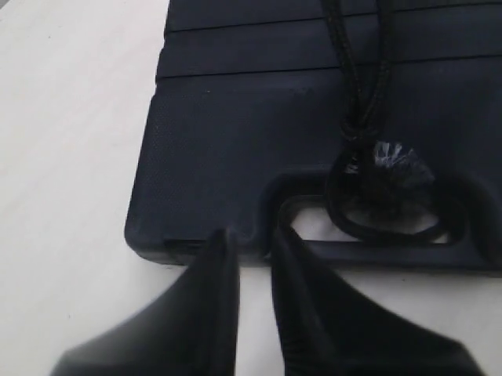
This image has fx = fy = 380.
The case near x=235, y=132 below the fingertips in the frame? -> no
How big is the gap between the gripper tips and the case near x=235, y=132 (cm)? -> approx. 11.4 cm
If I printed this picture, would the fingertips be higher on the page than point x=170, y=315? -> yes
